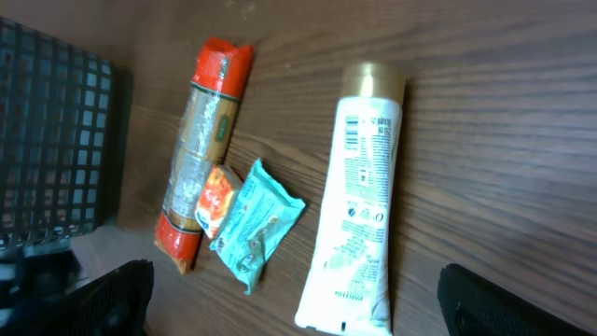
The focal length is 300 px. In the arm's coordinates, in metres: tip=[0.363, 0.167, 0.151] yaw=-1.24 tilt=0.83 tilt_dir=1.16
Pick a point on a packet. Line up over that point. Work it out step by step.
Packet: at (266, 210)
Spot straight below the gripper: (436, 231)
Offset right in the image ≈ -0.155 m
Offset up in the image ≈ 0.012 m
Image right, in the arm's axes = (cos(yaw), sin(yaw)) = (cos(-1.24), sin(-1.24)) = (0.325, -0.946)
Image up, in the arm's axes = (-sin(yaw), cos(yaw)) = (0.946, 0.325)
Move = offset right × image right + offset up × image up = -0.155 × (0.325, -0.946) + 0.012 × (0.946, 0.325) = (-0.039, 0.151) m
New position = tip + move = (0.363, 0.167) + (-0.039, 0.151) = (0.324, 0.318) m
Length of the move = √((-0.039)² + 0.151²) = 0.156 m
Lined up before the move (within 0.02 m)? 0.156 ≥ 0.02, so no
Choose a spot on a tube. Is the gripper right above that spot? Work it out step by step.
Tube: at (345, 300)
Spot straight below the gripper: (436, 231)
Offset right in the image ≈ -0.059 m
Offset up in the image ≈ -0.053 m
Image right, in the arm's axes = (cos(yaw), sin(yaw)) = (cos(-1.24), sin(-1.24)) = (0.325, -0.946)
Image up, in the arm's axes = (-sin(yaw), cos(yaw)) = (0.946, 0.325)
Move = offset right × image right + offset up × image up = -0.059 × (0.325, -0.946) + (-0.053) × (0.946, 0.325) = (-0.069, 0.039) m
New position = tip + move = (0.363, 0.167) + (-0.069, 0.039) = (0.294, 0.206) m
Length of the move = √((-0.069)² + 0.039²) = 0.079 m
Lined up (within 0.02 m)? 0.079 ≥ 0.02, so no
